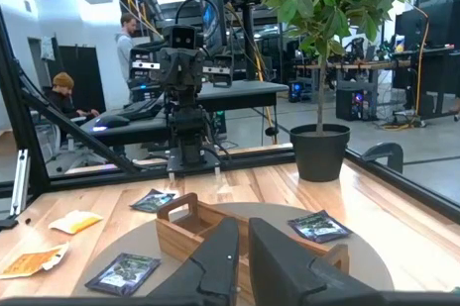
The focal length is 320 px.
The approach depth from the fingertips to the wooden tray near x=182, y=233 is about 263mm.
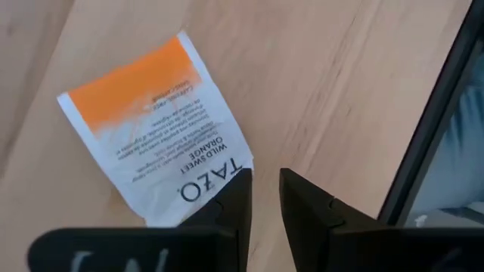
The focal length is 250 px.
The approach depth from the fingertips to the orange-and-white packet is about 19mm.
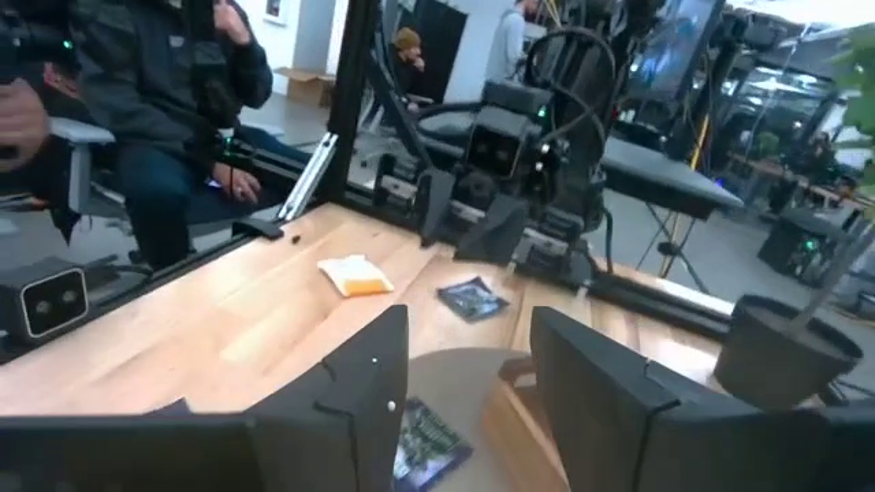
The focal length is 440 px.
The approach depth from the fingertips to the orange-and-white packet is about 378mm.
